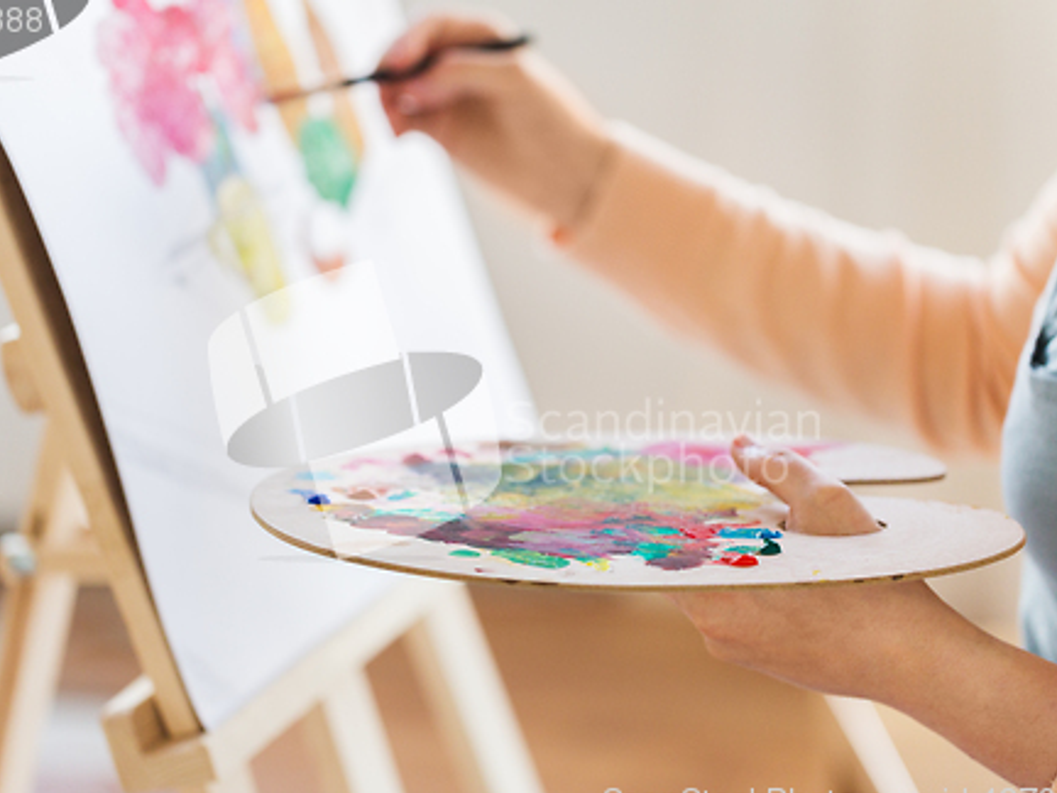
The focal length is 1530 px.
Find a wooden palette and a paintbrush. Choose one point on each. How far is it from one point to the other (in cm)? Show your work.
Wooden palette: pixel (605, 524), depth ≈ 61.8 cm
Paintbrush: pixel (400, 74), depth ≈ 89.4 cm
Gap across the image ≈ 26.3 cm
Depth gap = 89.4 − 61.8 = 27.6 cm
Distance = √(gap across the image² + depth gap²) = √(26.3² + 27.6²) = 38.1 cm
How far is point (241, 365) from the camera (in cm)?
72.7
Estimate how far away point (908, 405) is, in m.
0.883
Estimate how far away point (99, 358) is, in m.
0.652
